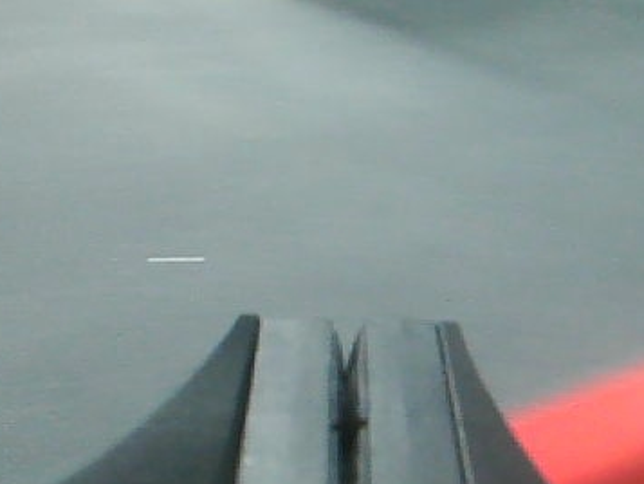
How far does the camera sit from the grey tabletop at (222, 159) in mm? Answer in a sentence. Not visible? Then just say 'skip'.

The distance between the lens and the grey tabletop at (222, 159) is 538 mm.

